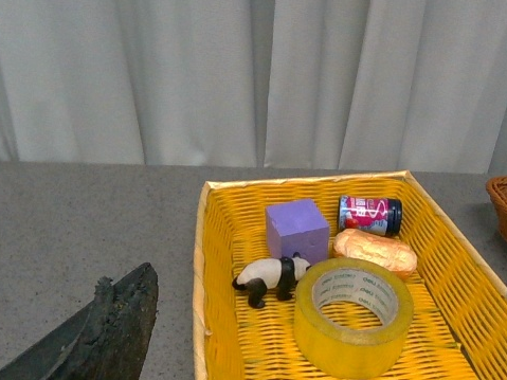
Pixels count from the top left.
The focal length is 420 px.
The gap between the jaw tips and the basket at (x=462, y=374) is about 354 mm.
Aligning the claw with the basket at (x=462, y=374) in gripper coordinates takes 149 mm to the right and 267 mm down.
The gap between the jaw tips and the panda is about 337 mm.
